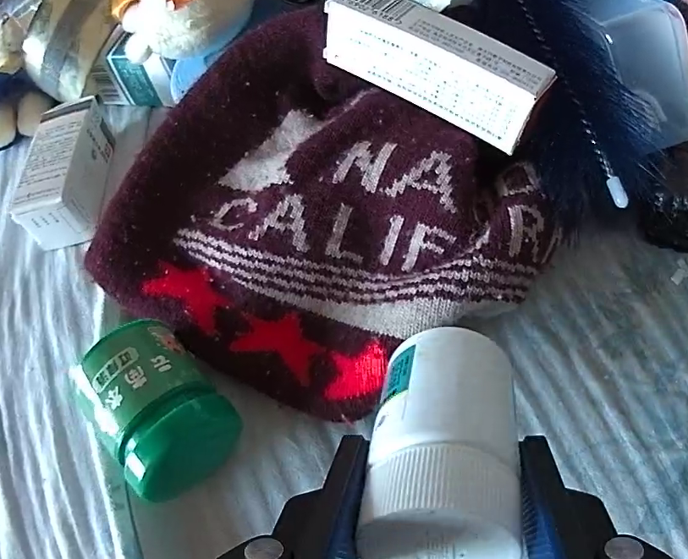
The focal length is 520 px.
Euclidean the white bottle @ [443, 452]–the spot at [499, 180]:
9 cm
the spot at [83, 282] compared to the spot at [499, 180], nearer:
the spot at [499, 180]
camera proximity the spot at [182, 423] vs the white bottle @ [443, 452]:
the white bottle @ [443, 452]
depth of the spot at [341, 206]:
16 cm
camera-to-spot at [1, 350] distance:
20 cm
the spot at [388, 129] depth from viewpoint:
16 cm
